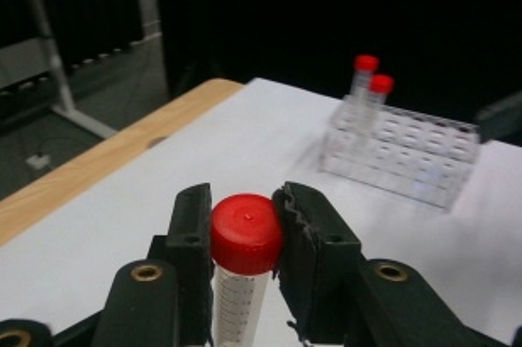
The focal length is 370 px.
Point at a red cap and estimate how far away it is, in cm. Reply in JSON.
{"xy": [244, 222], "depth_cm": 9.1}
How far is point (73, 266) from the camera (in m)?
0.362
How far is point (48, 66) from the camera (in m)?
1.661
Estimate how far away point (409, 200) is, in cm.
42.4
